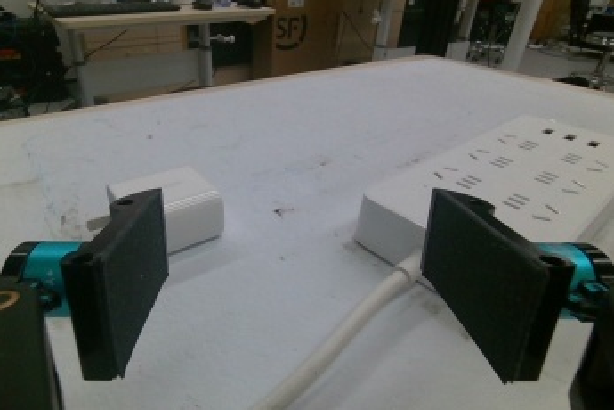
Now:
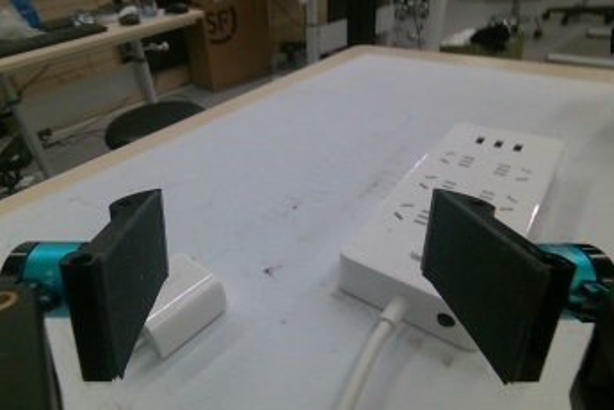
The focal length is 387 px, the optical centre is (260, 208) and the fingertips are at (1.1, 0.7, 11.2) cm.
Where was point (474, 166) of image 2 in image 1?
[536, 150]
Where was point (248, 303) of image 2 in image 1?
[248, 235]
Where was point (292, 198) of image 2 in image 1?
[322, 156]
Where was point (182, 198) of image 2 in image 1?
[207, 137]
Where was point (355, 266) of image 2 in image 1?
[377, 210]
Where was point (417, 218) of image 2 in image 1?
[459, 181]
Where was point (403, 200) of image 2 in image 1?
[447, 164]
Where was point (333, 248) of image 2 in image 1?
[355, 204]
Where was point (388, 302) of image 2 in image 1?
[409, 255]
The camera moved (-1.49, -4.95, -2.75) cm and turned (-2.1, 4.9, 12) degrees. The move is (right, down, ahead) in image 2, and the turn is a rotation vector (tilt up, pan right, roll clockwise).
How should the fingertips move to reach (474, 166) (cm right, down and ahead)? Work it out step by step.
In image 1: (536, 150)
Lens distortion: small
Corrected for the turn = (536, 150) rotated by (2.1, -4.9, -12) degrees = (473, 89)
Shift in y = 89 - 166 = -77 px
Pixels from centre = 89 - 208 = -119 px
Depth = (focal length * move down - pixels from centre * move ahead) / shift = (387 * (-4.95) - (-119) * (-2.75)) / (-77) = (-1915.65 - 327.25) / (-77) = -2242.9 / (-77) = 29.1 cm
Right of the camera: about 16.2 cm
Down from the camera: about -3.2 cm
From the fingertips = (right, down, depth) - fingertips = (16.2, -3.2, 29.1) - (1.1, 0.7, 11.2) = (15.1, -3.9, 17.9) cm
Between the fingers? no
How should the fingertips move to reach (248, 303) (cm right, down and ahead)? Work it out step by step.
In image 1: (248, 235)
Lens distortion: small
Corrected for the turn = (248, 235) rotated by (2.1, -4.9, -12) degrees = (219, 226)
Shift in y = 226 - 303 = -77 px
Pixels from centre = 226 - 208 = 18 px
Depth = (focal length * move down - pixels from centre * move ahead) / shift = (387 * (-4.95) - 18 * (-2.75)) / (-77) = (-1915.65 - (-49.5)) / (-77) = -1866.15 / (-77) = 24.2 cm
Right of the camera = (x - centre x) * depth / focal length = (248 - 260) * 24.2 / 387 = -0.8 cm
Down from the camera = (y - centre y) * depth / focal length = (303 - 208) * 24.2 / 387 = 5.9 cm
From the fingertips = (right, down, depth) - fingertips = (-0.8, 5.9, 24.2) - (1.1, 0.7, 11.2) = (-1.9, 5.2, 13.0) cm
Between the fingers? no
